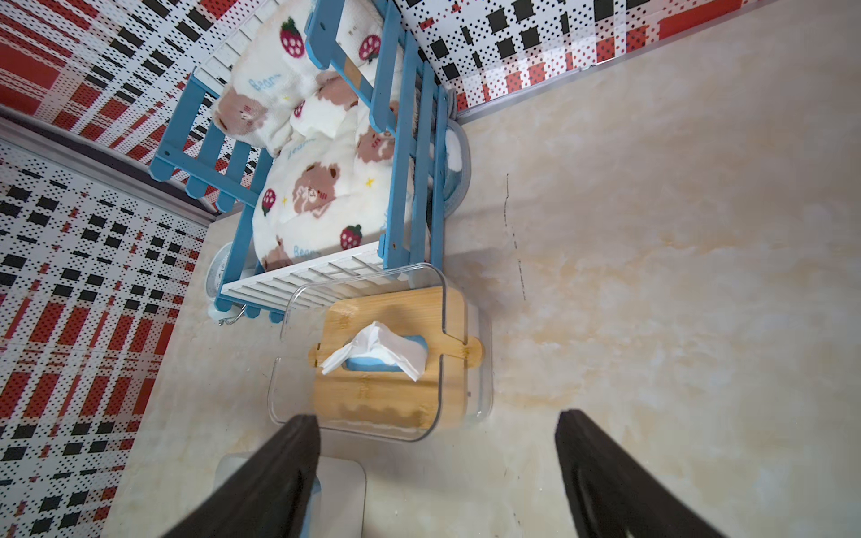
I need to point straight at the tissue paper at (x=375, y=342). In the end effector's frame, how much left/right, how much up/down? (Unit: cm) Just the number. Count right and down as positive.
-5.1, 8.0
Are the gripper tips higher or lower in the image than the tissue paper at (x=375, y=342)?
lower
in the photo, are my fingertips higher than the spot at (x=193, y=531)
yes
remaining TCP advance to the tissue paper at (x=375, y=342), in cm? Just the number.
13.6
